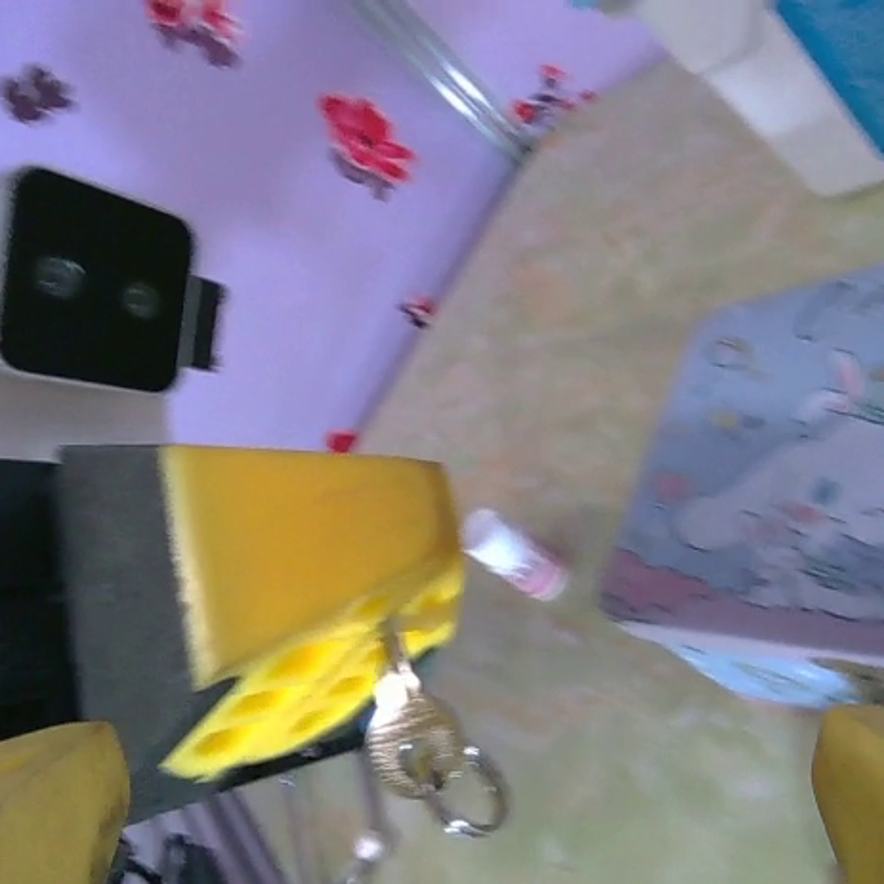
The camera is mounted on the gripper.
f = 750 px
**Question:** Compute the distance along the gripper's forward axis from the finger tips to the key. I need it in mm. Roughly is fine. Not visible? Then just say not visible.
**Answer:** approximately 11 mm

